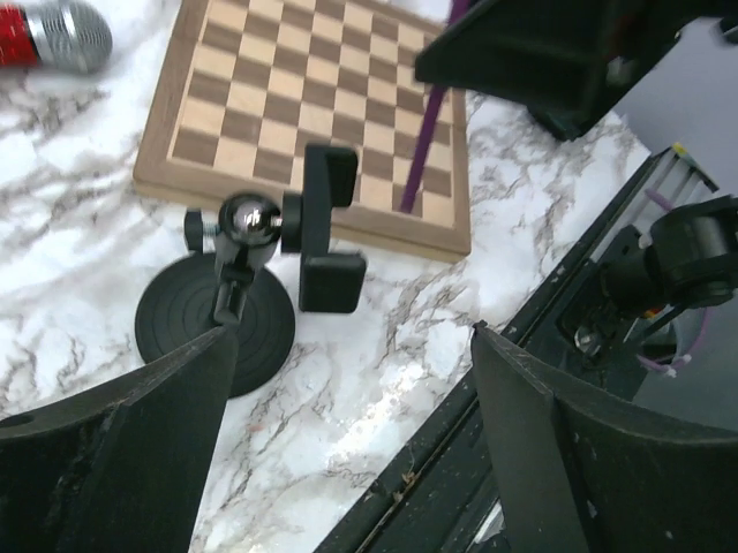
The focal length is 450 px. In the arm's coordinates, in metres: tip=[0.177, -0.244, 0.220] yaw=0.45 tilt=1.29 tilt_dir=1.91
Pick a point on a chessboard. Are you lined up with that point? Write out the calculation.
Chessboard: at (265, 77)
Where the gripper would land if it went straight down: (258, 411)
Offset right in the picture ≈ -0.026 m
Offset up in the picture ≈ 0.282 m
Picture right, in the arm's axes = (cos(yaw), sin(yaw)) = (cos(0.45), sin(0.45)) = (0.900, 0.435)
Picture up, in the arm's axes = (-sin(yaw), cos(yaw)) = (-0.435, 0.900)
Move = offset right × picture right + offset up × picture up = -0.026 × (0.900, 0.435) + 0.282 × (-0.435, 0.900) = (-0.146, 0.242) m
New position = tip + move = (0.177, -0.244) + (-0.146, 0.242) = (0.031, -0.002) m
Length of the move = √((-0.146)² + 0.242²) = 0.283 m
Lined up (within 0.02 m)? 0.283 ≥ 0.02, so no
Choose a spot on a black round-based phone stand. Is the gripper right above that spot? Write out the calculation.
Black round-based phone stand: at (175, 305)
Where the gripper would land if it went straight down: (258, 411)
Offset right in the picture ≈ -0.067 m
Offset up in the picture ≈ 0.067 m
Picture right, in the arm's axes = (cos(yaw), sin(yaw)) = (cos(0.45), sin(0.45)) = (0.900, 0.435)
Picture up, in the arm's axes = (-sin(yaw), cos(yaw)) = (-0.435, 0.900)
Move = offset right × picture right + offset up × picture up = -0.067 × (0.900, 0.435) + 0.067 × (-0.435, 0.900) = (-0.089, 0.031) m
New position = tip + move = (0.177, -0.244) + (-0.089, 0.031) = (0.088, -0.213) m
Length of the move = √((-0.089)² + 0.031²) = 0.094 m
Lined up (within 0.02 m)? 0.094 ≥ 0.02, so no
